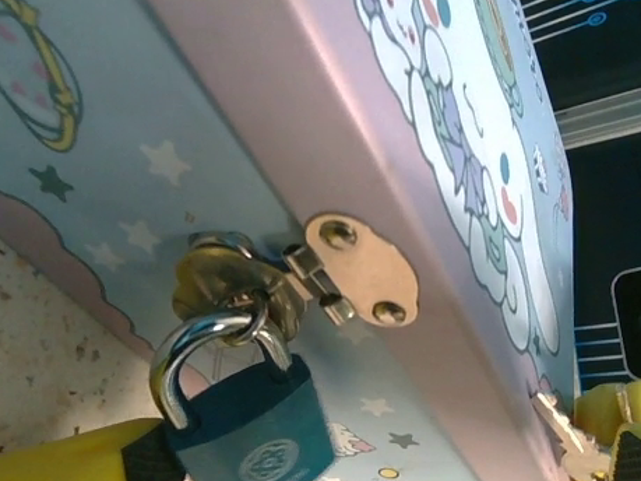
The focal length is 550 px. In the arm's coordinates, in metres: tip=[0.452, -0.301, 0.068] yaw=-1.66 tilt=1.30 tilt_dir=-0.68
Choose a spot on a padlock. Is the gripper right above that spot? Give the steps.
Padlock: at (249, 439)
Spot straight below the gripper: (339, 451)
Gap right in the image ≈ -0.022 m
Gap up in the image ≈ -0.001 m
Image right, in the arm's axes = (cos(yaw), sin(yaw)) = (cos(-1.66), sin(-1.66)) = (-0.089, -0.996)
Image up, in the arm's axes = (-sin(yaw), cos(yaw)) = (0.996, -0.089)
Move = gap right · image right + gap up · image up = -0.022 · (-0.089, -0.996) + (-0.001) · (0.996, -0.089) = (0.001, 0.022) m
Target = tip + move = (0.452, -0.301) + (0.001, 0.022) = (0.453, -0.279) m
Distance to move = √(0.001² + 0.022²) = 0.022 m
Lined up (within 0.02 m)? 0.022 ≥ 0.02, so no
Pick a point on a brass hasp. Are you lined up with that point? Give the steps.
Brass hasp: at (358, 267)
Spot straight below the gripper: (339, 451)
Gap right in the image ≈ -0.032 m, ignoring height (the point only appears right of the landing spot because of the viewpoint)
Gap up in the image ≈ 0.019 m
Image right, in the arm's axes = (cos(yaw), sin(yaw)) = (cos(-1.66), sin(-1.66)) = (-0.089, -0.996)
Image up, in the arm's axes = (-sin(yaw), cos(yaw)) = (0.996, -0.089)
Move = gap right · image right + gap up · image up = -0.032 · (-0.089, -0.996) + 0.019 · (0.996, -0.089) = (0.022, 0.030) m
Target = tip + move = (0.452, -0.301) + (0.022, 0.030) = (0.474, -0.271) m
Distance to move = √(0.022² + 0.030²) = 0.037 m
Lined up (within 0.02 m)? 0.037 ≥ 0.02, so no
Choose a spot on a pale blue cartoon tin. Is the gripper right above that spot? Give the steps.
Pale blue cartoon tin: at (428, 125)
Spot straight below the gripper: (339, 451)
Gap right in the image ≈ -0.034 m, ignoring height (the point only appears right of the landing spot because of the viewpoint)
Gap up in the image ≈ 0.036 m
Image right, in the arm's axes = (cos(yaw), sin(yaw)) = (cos(-1.66), sin(-1.66)) = (-0.089, -0.996)
Image up, in the arm's axes = (-sin(yaw), cos(yaw)) = (0.996, -0.089)
Move = gap right · image right + gap up · image up = -0.034 · (-0.089, -0.996) + 0.036 · (0.996, -0.089) = (0.039, 0.031) m
Target = tip + move = (0.452, -0.301) + (0.039, 0.031) = (0.491, -0.270) m
Distance to move = √(0.039² + 0.031²) = 0.050 m
Lined up (within 0.02 m)? 0.050 ≥ 0.02, so no
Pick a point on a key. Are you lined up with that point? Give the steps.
Key: at (563, 429)
Spot straight below the gripper: (339, 451)
Gap right in the image ≈ 0.029 m
Gap up in the image ≈ 0.005 m
Image right, in the arm's axes = (cos(yaw), sin(yaw)) = (cos(-1.66), sin(-1.66)) = (-0.089, -0.996)
Image up, in the arm's axes = (-sin(yaw), cos(yaw)) = (0.996, -0.089)
Move = gap right · image right + gap up · image up = 0.029 · (-0.089, -0.996) + 0.005 · (0.996, -0.089) = (0.002, -0.029) m
Target = tip + move = (0.452, -0.301) + (0.002, -0.029) = (0.454, -0.330) m
Distance to move = √(0.002² + (-0.029)²) = 0.029 m
Lined up (within 0.02 m)? 0.029 ≥ 0.02, so no
